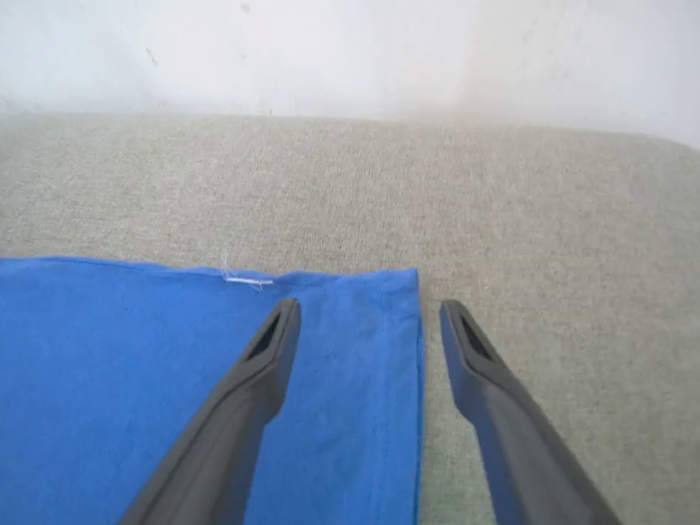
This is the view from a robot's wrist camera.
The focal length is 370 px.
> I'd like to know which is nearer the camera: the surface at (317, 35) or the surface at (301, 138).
surface at (301, 138)
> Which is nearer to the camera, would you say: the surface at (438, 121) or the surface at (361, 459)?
surface at (361, 459)
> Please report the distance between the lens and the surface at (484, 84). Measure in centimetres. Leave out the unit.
37.6
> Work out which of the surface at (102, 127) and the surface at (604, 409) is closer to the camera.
surface at (604, 409)
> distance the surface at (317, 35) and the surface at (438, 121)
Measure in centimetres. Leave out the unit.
15.9
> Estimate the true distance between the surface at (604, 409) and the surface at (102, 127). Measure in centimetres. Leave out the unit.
41.0
